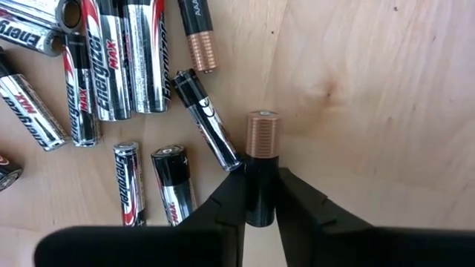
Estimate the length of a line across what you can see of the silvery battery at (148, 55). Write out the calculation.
Actual size ≈ 1.2 cm
Edges: (129, 57), (167, 54)
Size in pixels = sqrt((167 - 129)^2 + (57 - 54)^2) = 38 px
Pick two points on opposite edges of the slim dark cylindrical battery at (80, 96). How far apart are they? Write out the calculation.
Actual size ≈ 4.0 cm
Edges: (73, 34), (87, 146)
Size in pixels = sqrt((87 - 73)^2 + (146 - 34)^2) = 113 px
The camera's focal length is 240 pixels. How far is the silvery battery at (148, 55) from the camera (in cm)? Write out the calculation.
Depth = focal length * actual size / size in pixels = 240 * 1.2 / 38 = 7.6 cm
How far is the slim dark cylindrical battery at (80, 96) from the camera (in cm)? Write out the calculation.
Depth = focal length * actual size / size in pixels = 240 * 4.0 / 113 = 8.5 cm
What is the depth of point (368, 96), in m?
0.091
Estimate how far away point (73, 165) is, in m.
0.101
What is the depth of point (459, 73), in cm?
8.8
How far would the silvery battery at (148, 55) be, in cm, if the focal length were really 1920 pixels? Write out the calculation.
Depth = focal length * actual size / size in pixels = 1920 * 1.2 / 38 = 60.6 cm
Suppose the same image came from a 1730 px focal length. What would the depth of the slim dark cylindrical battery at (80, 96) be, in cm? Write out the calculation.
Depth = focal length * actual size / size in pixels = 1730 * 4.0 / 113 = 61.2 cm
